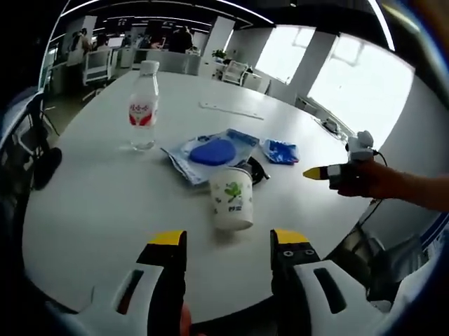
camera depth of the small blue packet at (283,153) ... 432 mm
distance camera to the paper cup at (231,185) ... 202 mm
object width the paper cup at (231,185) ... 56 mm
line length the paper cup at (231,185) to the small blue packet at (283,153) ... 288 mm
